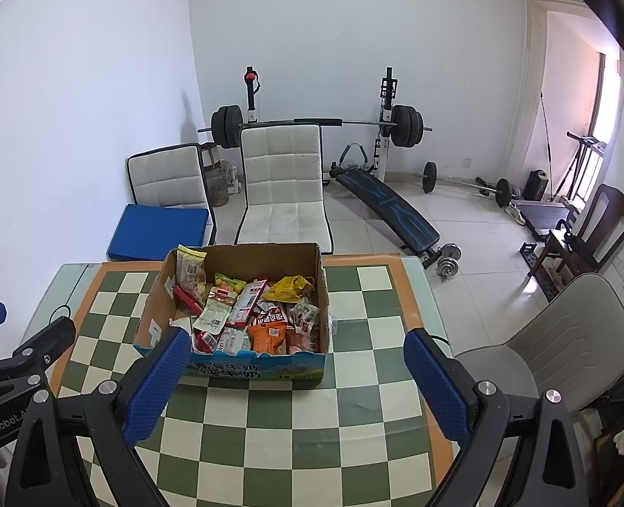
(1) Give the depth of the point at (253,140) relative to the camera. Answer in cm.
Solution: I'd estimate 134.9 centimeters.
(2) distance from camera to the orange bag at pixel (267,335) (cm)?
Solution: Its depth is about 52.1 centimeters.
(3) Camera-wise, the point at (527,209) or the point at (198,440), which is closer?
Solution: It looks like the point at (198,440) is nearer.
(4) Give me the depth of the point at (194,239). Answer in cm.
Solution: 122.2 centimeters or so.
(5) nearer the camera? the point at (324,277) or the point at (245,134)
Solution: The point at (324,277), it seems.
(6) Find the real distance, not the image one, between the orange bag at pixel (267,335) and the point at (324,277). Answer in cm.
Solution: I'd say 16.3 centimeters.
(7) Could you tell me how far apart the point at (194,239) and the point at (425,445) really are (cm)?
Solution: Best guess: 122.3 centimeters.
